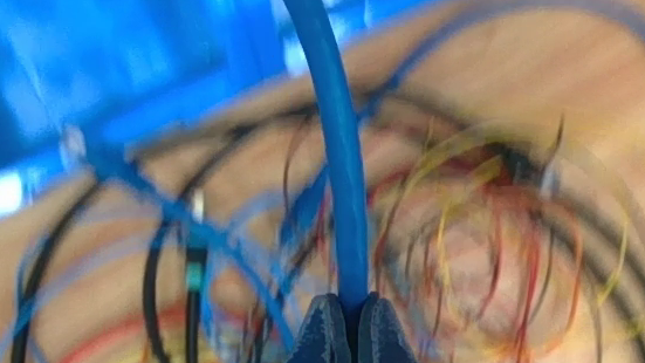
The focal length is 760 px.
What's the distance from my viewpoint to the point at (583, 19), in inches? No need to be exact. Spell it out.

sixteen inches

I want to know how far the point at (331, 349) is from the camera. Give it in inches. No need to be exact. Spell it out.

four inches

What's the distance from my viewpoint to the point at (471, 298), in inches? No need to be exact. Spell it out.

fifteen inches

Which of these is closer to the viewer: the point at (365, 353) or the point at (77, 47)?

the point at (365, 353)

So how far away from us is the point at (75, 64) in this picture, in inches? No need to be exact. Spell it out.

fifteen inches

